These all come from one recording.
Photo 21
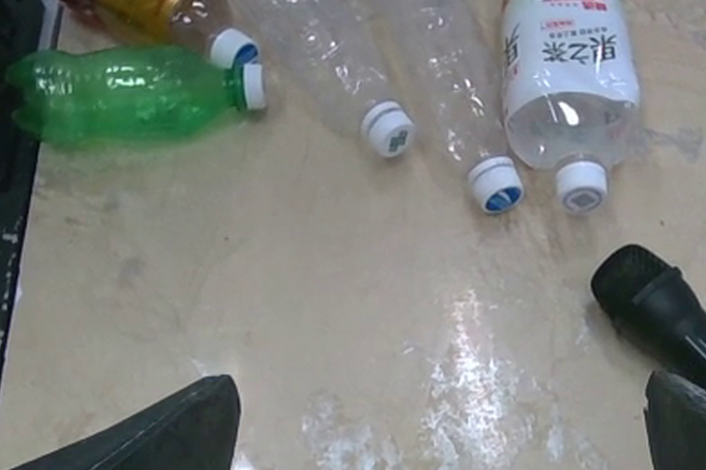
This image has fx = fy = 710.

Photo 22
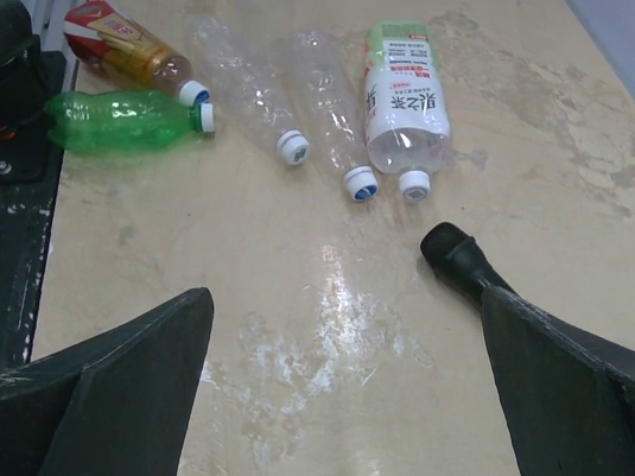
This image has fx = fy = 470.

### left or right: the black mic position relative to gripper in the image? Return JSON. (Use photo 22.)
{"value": "right"}

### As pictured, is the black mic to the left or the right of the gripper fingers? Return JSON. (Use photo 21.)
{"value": "right"}

